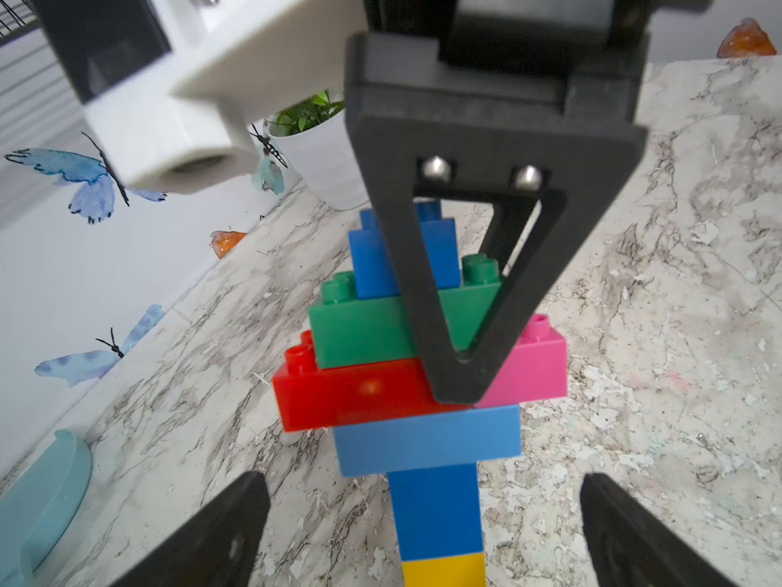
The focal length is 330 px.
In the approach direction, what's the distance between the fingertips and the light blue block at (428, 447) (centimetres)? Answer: Approximately 1.4cm.
